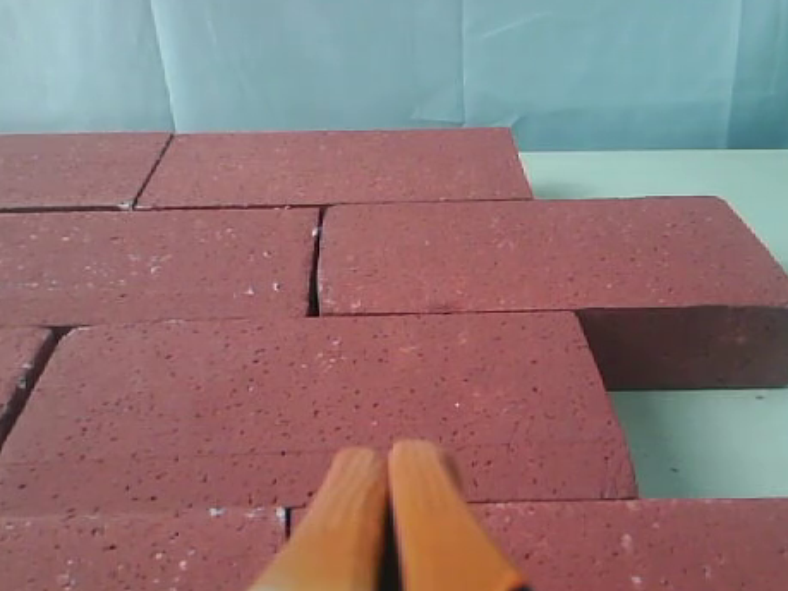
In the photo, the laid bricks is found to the left of the gripper.
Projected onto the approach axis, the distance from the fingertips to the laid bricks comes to 0.21 m.
